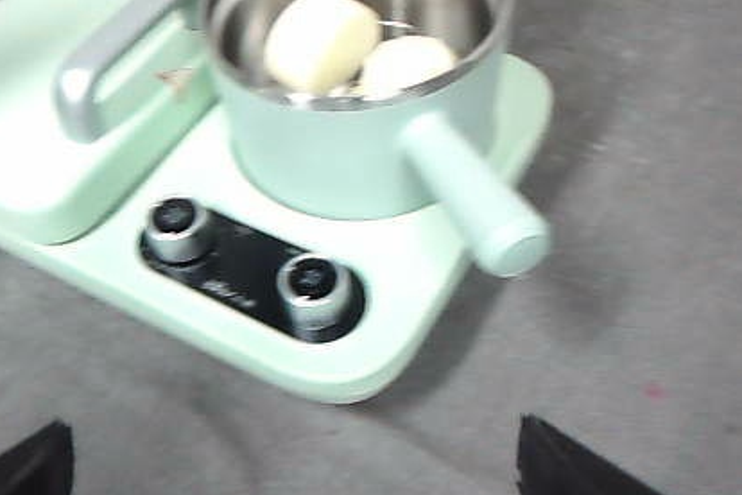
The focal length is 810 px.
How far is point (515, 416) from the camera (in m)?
0.410
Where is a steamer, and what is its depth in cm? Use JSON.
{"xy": [350, 76], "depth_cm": 43.7}
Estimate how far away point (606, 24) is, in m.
0.584
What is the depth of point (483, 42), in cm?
37.3
